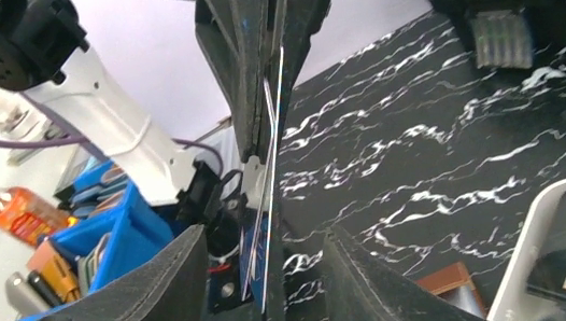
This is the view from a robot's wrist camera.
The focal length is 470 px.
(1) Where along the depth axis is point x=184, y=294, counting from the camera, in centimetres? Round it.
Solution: 11
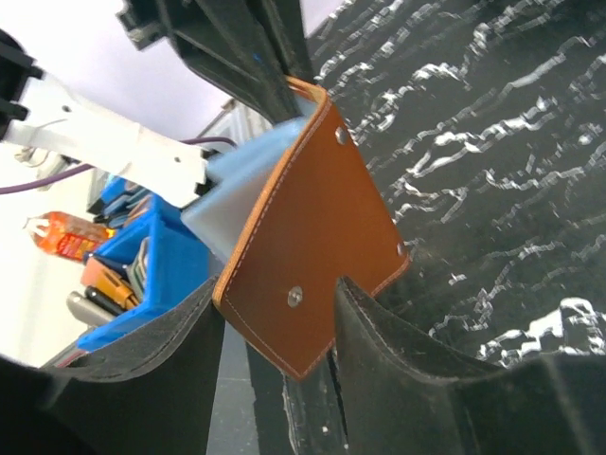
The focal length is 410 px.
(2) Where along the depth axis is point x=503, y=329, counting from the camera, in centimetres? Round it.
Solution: 36
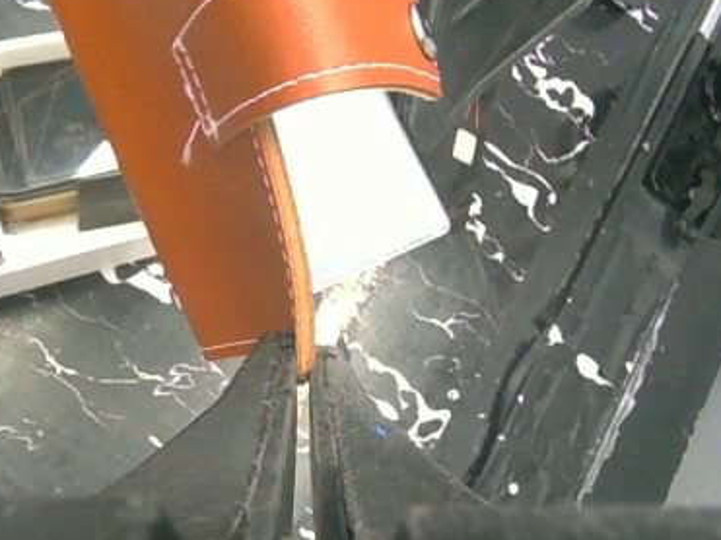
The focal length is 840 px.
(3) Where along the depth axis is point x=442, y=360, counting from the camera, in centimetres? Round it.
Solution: 50
